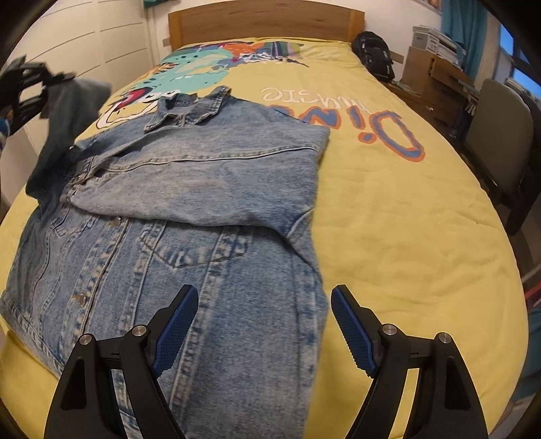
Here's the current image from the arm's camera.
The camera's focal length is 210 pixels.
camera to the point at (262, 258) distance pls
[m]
0.180 m.
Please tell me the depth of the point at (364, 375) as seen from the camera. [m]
0.130 m.
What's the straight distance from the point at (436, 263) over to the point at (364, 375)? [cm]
14.8 cm.
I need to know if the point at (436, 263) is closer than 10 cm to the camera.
Nope.
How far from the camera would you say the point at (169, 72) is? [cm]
75.5 cm.
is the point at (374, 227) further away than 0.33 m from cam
Nope.
